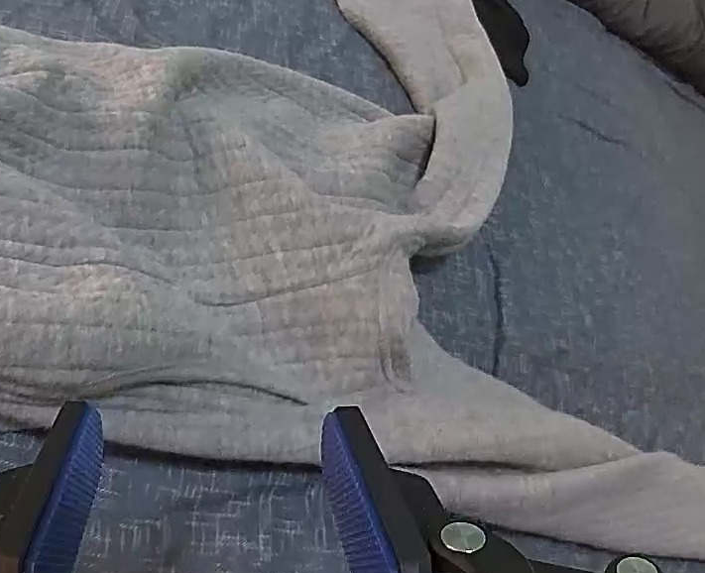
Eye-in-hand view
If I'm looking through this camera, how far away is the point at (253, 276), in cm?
~29.4 cm
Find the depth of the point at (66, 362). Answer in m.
~0.217 m
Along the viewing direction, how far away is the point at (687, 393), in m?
~0.571 m
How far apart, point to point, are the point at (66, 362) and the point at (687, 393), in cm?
~59.3 cm
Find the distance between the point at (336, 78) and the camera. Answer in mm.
~467 mm
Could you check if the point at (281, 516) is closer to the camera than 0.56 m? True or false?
True
